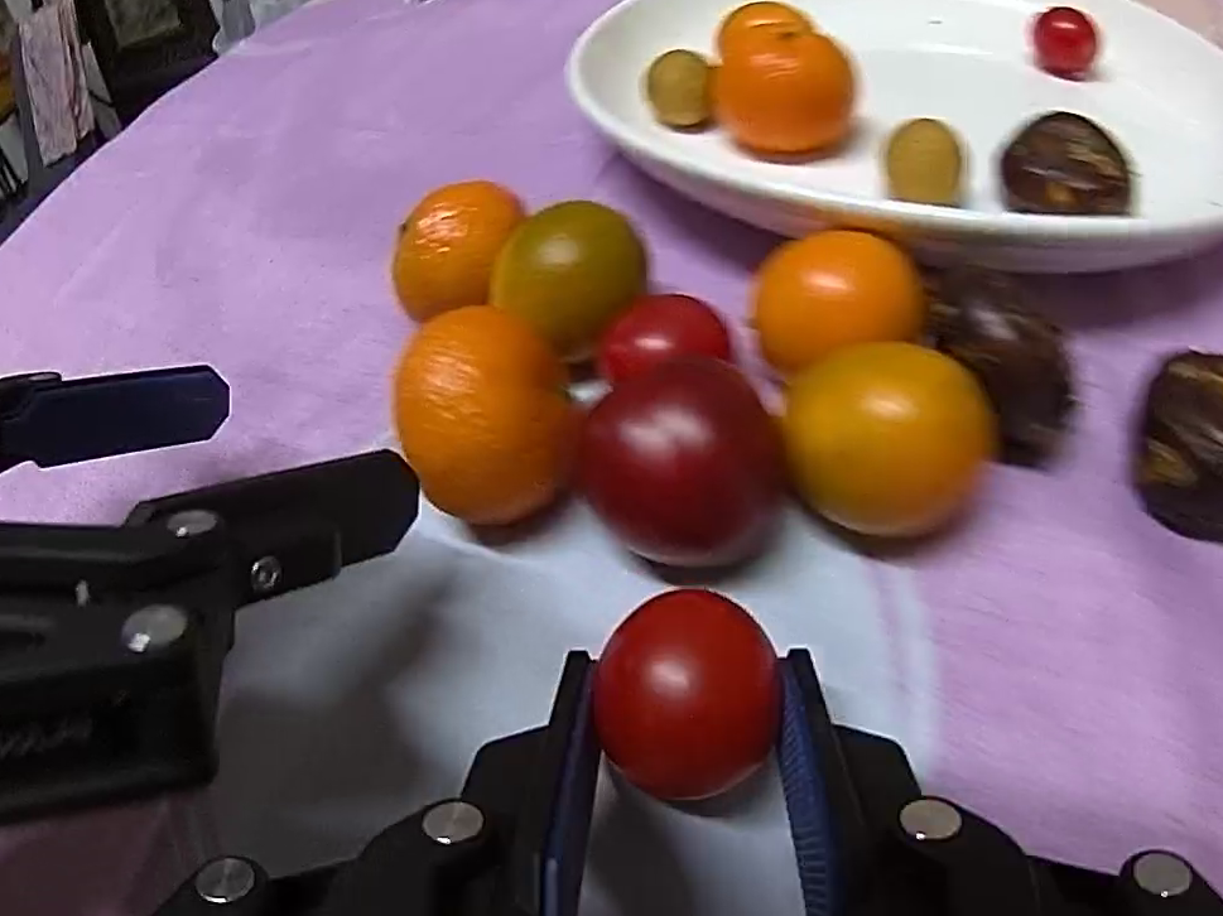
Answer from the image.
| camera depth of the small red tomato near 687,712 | 10.4 centimeters |
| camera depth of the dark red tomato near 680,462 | 13.2 centimeters |
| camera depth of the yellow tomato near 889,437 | 13.0 centimeters |
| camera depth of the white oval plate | 14.8 centimeters |
